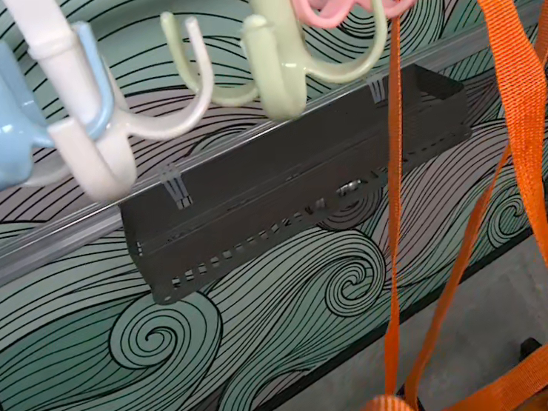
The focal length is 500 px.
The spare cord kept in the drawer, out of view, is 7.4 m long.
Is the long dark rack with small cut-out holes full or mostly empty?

Mostly empty

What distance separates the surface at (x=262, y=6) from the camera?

177 mm.

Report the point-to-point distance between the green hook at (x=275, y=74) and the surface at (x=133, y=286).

552 mm.

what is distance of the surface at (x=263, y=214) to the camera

518 mm.

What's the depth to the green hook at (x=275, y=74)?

185 mm.

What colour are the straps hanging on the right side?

Orange

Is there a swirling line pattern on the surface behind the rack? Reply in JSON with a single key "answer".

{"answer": "yes"}

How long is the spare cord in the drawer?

7.4 m

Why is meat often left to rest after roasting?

Resting helps the meat hold on to its juices when it is cut.

